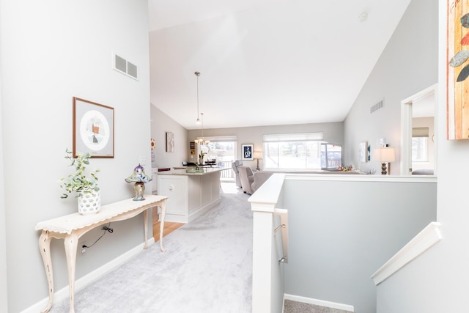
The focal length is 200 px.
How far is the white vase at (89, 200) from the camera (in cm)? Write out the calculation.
Edge pixels: (89, 189), (89, 214)
True size ≈ 21.6 cm
Apparent size = 214 - 189 = 25 px
Distance = focal length × true size / apparent size = 200 × 21.6 / 25 = 172.8 cm
